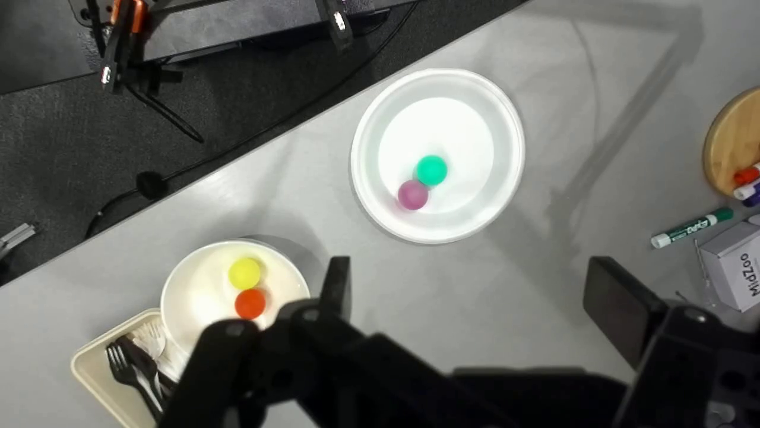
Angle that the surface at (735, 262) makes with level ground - 2 deg
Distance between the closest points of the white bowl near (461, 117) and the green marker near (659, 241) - 23.9 centimeters
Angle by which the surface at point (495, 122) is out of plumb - 48 deg
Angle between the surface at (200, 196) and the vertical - 90 deg
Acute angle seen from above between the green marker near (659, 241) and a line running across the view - 22 deg
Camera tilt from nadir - 17 deg
